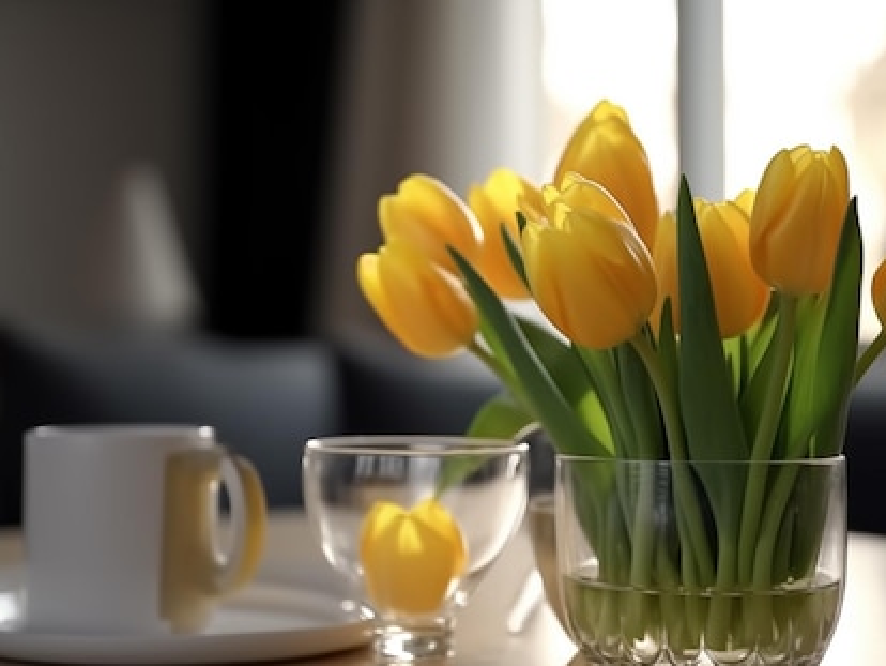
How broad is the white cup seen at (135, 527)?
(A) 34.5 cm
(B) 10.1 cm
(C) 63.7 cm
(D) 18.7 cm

(B) 10.1 cm

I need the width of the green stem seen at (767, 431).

0.7 cm.

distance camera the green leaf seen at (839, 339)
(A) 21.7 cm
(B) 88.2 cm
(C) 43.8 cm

(B) 88.2 cm

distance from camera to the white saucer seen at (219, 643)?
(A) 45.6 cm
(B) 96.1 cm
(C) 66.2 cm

(B) 96.1 cm

